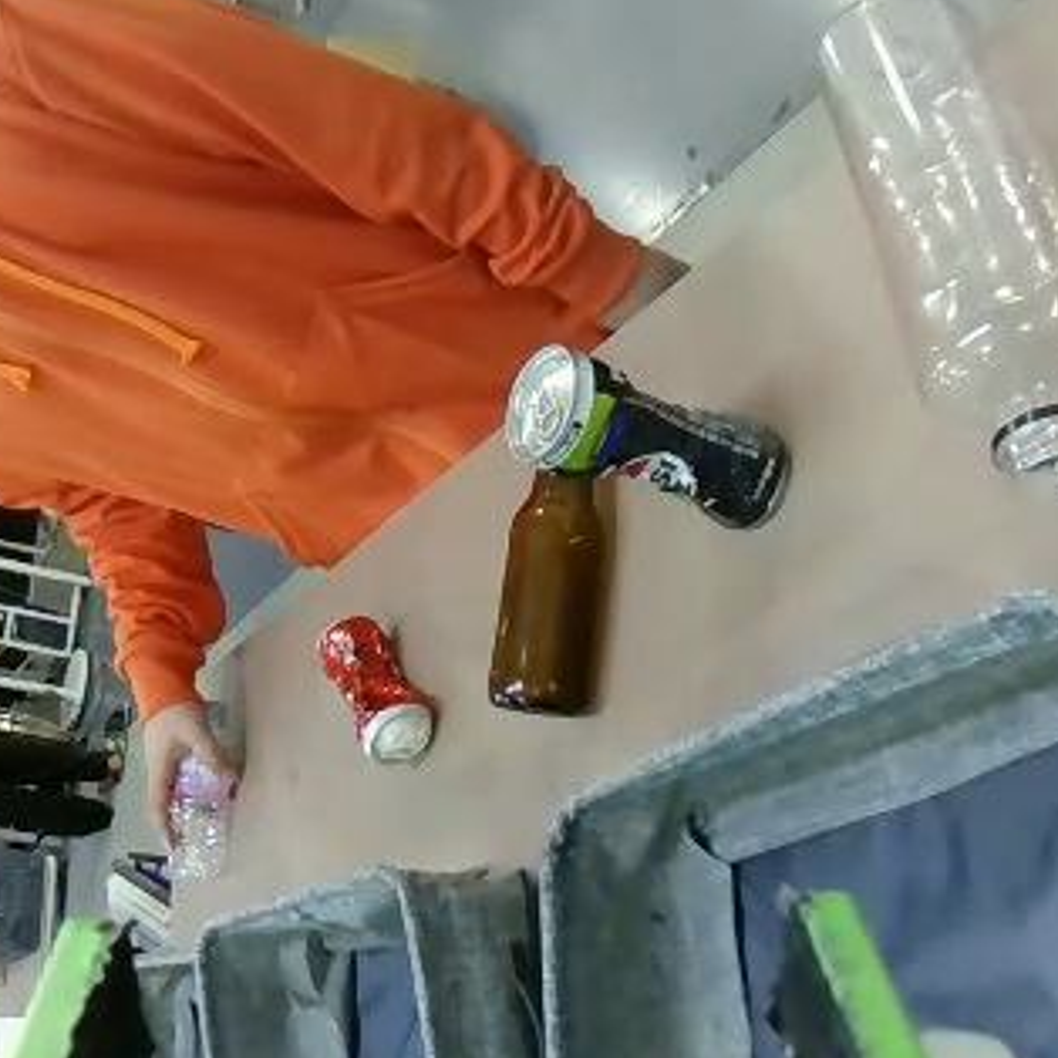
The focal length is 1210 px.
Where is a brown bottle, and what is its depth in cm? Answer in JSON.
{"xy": [557, 540], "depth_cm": 67.4}
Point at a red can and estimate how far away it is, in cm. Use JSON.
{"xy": [392, 719], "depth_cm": 81.3}
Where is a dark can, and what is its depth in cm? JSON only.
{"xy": [581, 422], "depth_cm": 51.7}
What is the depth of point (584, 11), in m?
2.75
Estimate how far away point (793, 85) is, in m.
2.00
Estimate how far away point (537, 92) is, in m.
2.88
